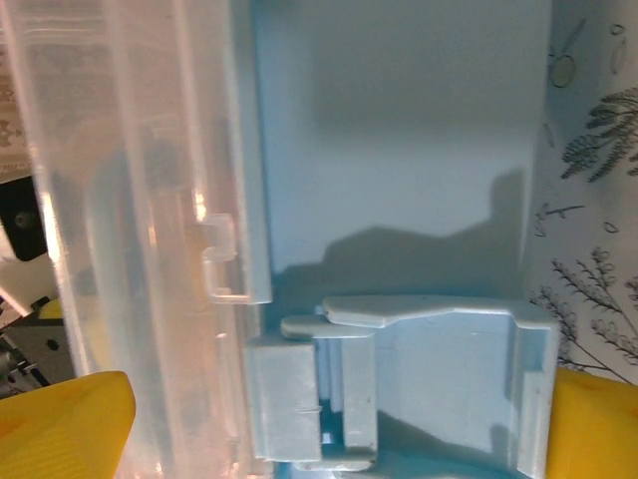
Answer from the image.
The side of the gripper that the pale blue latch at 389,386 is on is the right.
